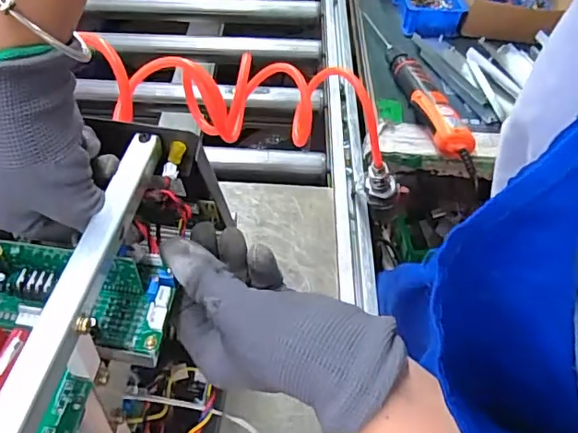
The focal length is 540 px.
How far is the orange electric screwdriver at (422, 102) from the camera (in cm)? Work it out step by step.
Opposite edges: (363, 13), (476, 171)
True size across the line of sight ≈ 29.0 cm
Apparent size = √((476 − 363)² + (171 − 13)²) = 194 px
Distance = focal length × true size / apparent size = 540 × 29.0 / 194 = 80.7 cm
